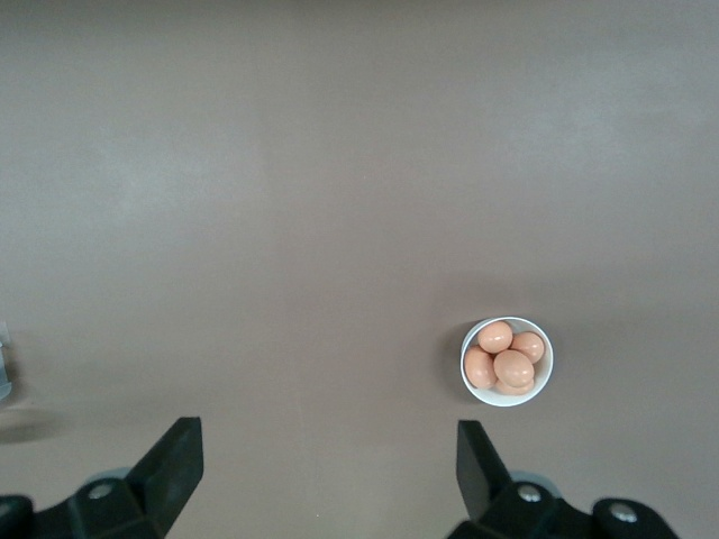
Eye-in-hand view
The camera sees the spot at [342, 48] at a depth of 538 mm.
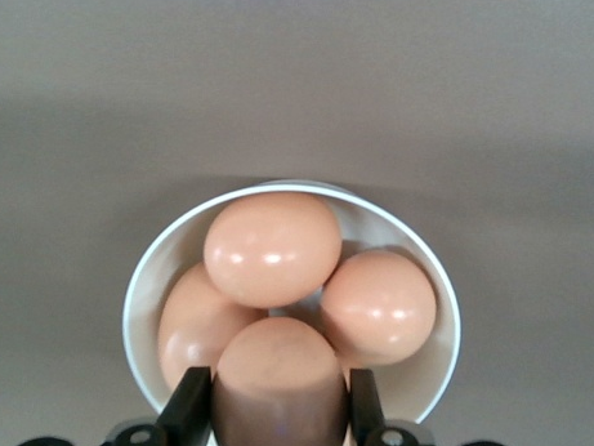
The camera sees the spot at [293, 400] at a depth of 146 mm.
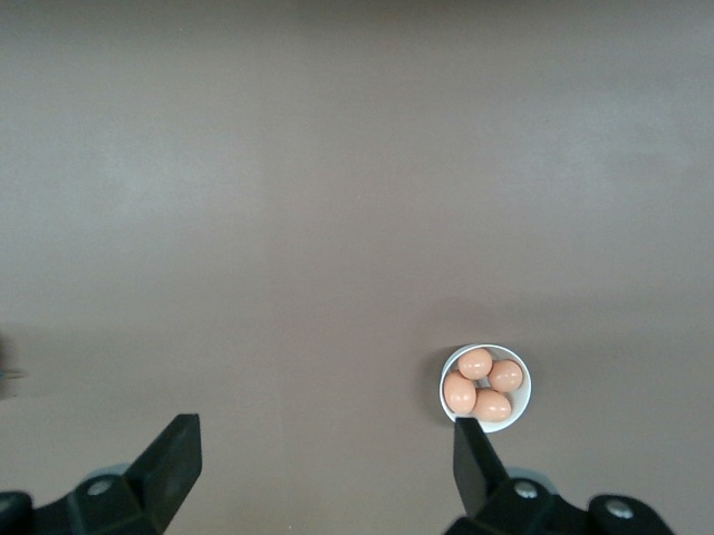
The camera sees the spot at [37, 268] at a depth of 576 mm.
